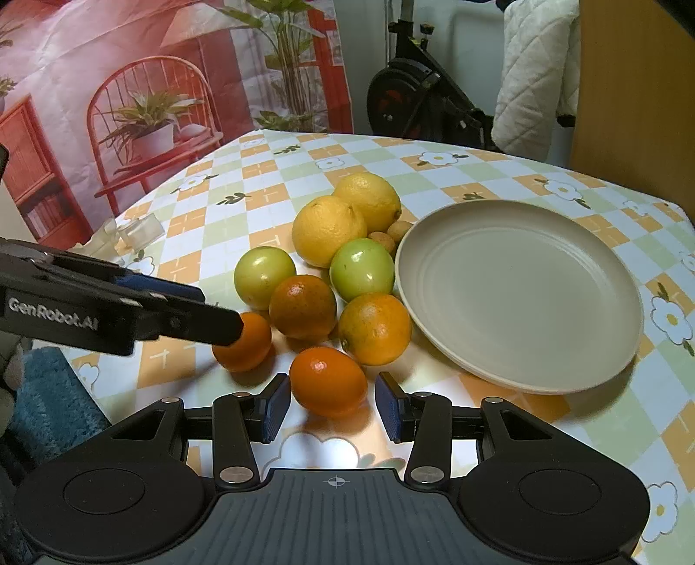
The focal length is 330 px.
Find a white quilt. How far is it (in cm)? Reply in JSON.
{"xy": [539, 89], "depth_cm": 50.3}
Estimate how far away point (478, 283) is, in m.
0.228
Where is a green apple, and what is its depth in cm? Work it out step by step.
Pixel: (360, 267)
Opposite edges: (329, 275), (393, 261)
Span in the image = √((393 - 329)² + (275 - 261)²) = 66 px
Physical span ≈ 4.4 cm
Depth = focal length · physical span / span in the image = 330 · 4.4 / 66 = 22.0 cm
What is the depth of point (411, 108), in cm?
109.2
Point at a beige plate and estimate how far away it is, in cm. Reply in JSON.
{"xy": [517, 293], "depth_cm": 21.5}
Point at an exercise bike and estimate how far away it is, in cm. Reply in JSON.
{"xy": [413, 98], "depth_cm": 104.6}
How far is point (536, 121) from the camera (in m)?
0.567
